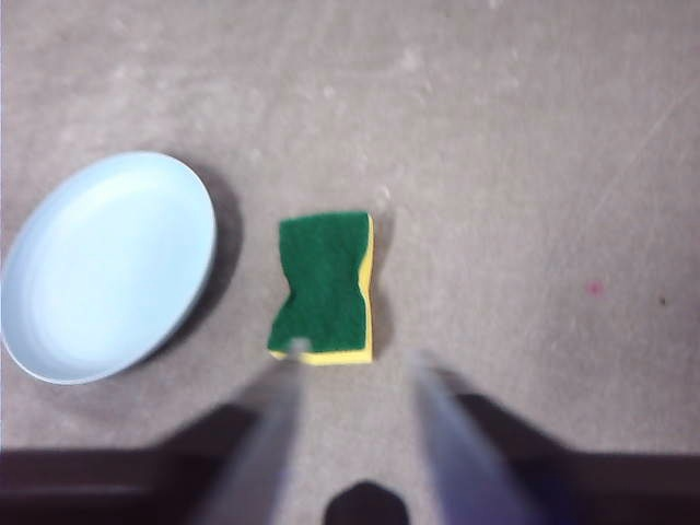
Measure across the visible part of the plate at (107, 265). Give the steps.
Actual span ≈ 19.6 cm
Edge pixels: (14, 360), (197, 177)
Span in pixels = √((197 − 14)² + (360 − 177)²) = 259 px
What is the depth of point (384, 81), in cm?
42.6
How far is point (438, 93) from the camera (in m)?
0.406
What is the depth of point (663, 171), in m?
0.329
